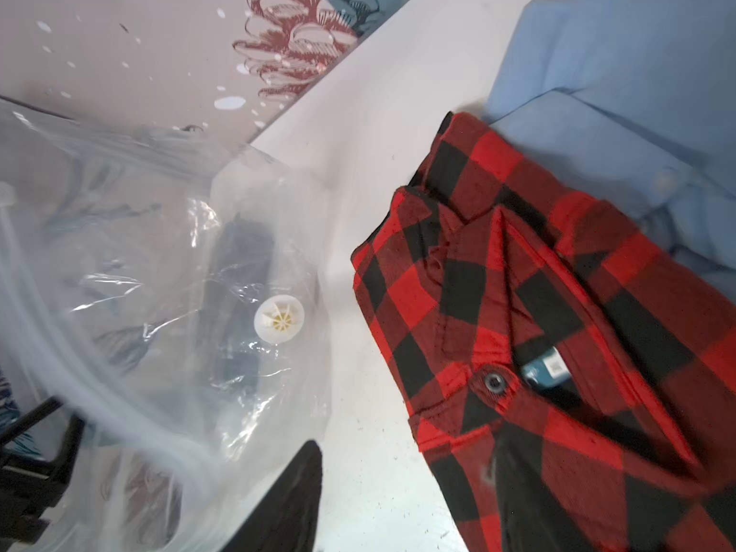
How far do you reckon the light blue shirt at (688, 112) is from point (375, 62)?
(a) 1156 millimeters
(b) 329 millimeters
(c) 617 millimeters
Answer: (b) 329 millimeters
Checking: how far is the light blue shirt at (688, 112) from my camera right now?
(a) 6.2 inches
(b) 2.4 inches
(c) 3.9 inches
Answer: (a) 6.2 inches
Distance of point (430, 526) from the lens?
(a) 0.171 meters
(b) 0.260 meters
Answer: (b) 0.260 meters
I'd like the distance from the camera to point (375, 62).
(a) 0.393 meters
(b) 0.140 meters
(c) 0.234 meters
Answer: (a) 0.393 meters
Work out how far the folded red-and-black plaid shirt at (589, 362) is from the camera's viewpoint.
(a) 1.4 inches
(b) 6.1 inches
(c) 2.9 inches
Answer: (b) 6.1 inches
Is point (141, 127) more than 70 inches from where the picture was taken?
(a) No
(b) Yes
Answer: (a) No
